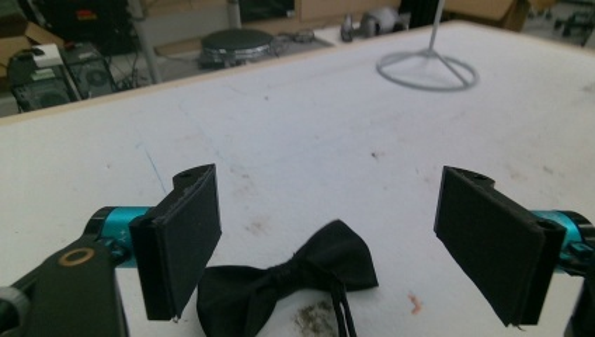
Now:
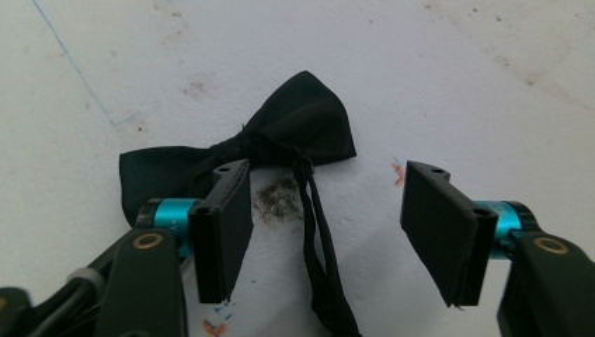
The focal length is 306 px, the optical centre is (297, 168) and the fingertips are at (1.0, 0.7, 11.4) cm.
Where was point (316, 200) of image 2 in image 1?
[348, 316]
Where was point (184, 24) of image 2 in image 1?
[250, 182]
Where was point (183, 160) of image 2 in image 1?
[244, 278]
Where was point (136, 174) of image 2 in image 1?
[209, 285]
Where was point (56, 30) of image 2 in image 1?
[163, 181]
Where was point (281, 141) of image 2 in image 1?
[322, 267]
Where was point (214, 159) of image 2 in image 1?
[270, 277]
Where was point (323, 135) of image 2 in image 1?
[352, 267]
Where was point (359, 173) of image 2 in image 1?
[381, 301]
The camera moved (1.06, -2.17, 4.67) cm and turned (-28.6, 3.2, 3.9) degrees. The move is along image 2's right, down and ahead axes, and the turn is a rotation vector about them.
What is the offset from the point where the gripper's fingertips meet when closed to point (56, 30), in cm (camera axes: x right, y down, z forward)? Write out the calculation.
Match in image 1: (163, 181)
Lens distortion: small
With the camera's turn undone = (163, 181) rotated by (28.6, -3.2, -3.9) degrees = (122, 27)
Disparity in x = 122 - 56 = 66 px
Pixels from centre = 122 - 297 = -175 px
Depth = (focal length * move right - pixels from centre * move ahead) / disparity = (306 * 1.06 - (-175) * 4.67) / 66 = (324.36 - (-817.25)) / 66 = 1141.61 / 66 = 17.3 cm
Right of the camera ~ -13.8 cm
Down from the camera ~ -7.9 cm
Offset = (right, down, depth) - fingertips = (-13.8, -7.9, 17.3) - (1.0, 0.7, 11.4) = (-14.8, -8.6, 5.9) cm
Is that point where the fingertips would close? no
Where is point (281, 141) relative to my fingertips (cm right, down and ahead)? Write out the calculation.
Match in image 1: (322, 267)
Lens distortion: small
With the camera's turn undone = (322, 267) rotated by (28.6, -3.2, -3.9) degrees = (305, 109)
Disparity in y = 109 - 141 = -32 px
Pixels from centre = 109 - 168 = -59 px
Depth = (focal length * move down - pixels from centre * move ahead) / disparity = (306 * (-2.17) - (-59) * 4.67) / (-32) = (-664.02 - (-275.53)) / (-32) = -388.49 / (-32) = 12.1 cm
Right of the camera = (x - centre x) * depth / focal length = (281 - 297) * 12.1 / 306 = -0.6 cm
Down from the camera = (y - centre y) * depth / focal length = (141 - 168) * 12.1 / 306 = -1.1 cm
Offset = (right, down, depth) - fingertips = (-0.6, -1.1, 12.1) - (1.0, 0.7, 11.4) = (-1.6, -1.8, 0.7) cm
Is that point where the fingertips would close? maybe
